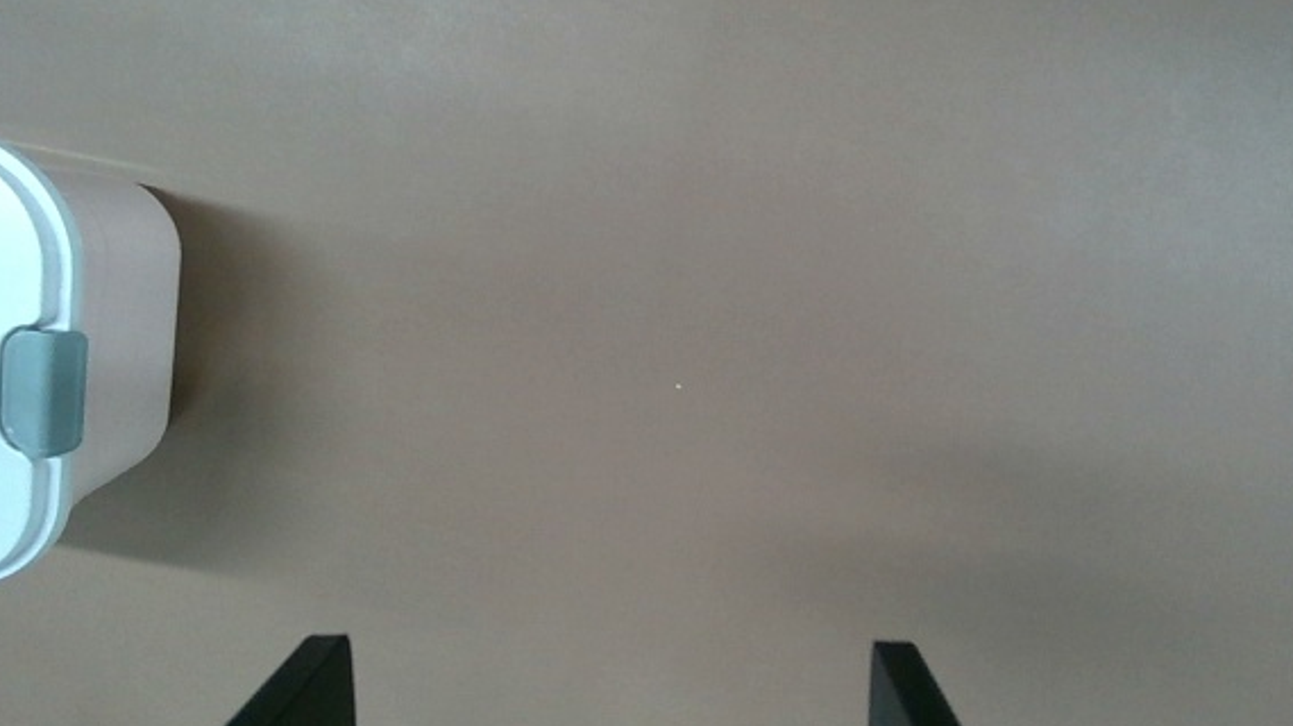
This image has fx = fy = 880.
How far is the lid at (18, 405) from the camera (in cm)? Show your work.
Real size ~ 21.4 cm
Edges: (18, 157), (18, 568)
Size in pixels = 568 - 157 = 411 px
Distance from the camera = focal length * real size / size in pixels = 880 * 21.4 / 411 = 45.8 cm
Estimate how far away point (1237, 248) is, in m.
0.553
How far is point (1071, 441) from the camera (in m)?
0.579
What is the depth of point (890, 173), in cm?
55.3
